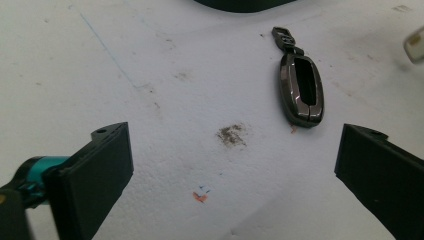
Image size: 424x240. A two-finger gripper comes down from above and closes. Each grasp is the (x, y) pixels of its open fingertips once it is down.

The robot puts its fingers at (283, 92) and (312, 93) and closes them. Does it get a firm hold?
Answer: No

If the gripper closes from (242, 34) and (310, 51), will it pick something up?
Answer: No

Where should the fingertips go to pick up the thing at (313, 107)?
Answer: [[254, 64], [330, 80]]

